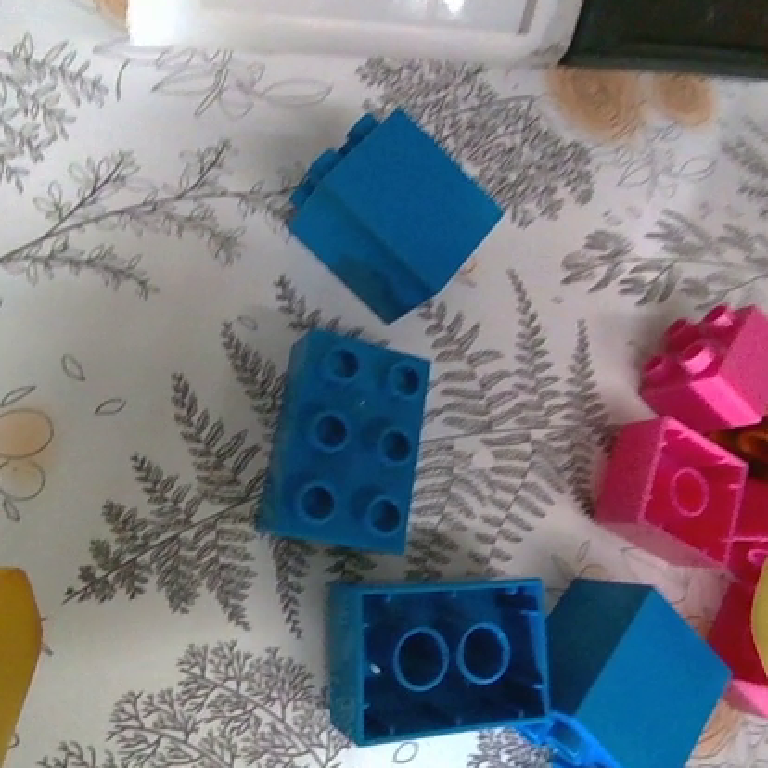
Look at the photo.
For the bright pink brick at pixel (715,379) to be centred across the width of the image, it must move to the left.
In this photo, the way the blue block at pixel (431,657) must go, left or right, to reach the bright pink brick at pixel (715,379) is right.
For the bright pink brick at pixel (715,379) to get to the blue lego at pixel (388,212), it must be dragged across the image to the left.
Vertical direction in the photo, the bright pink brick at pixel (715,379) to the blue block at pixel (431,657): down.
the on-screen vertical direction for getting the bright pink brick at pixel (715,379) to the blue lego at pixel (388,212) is up
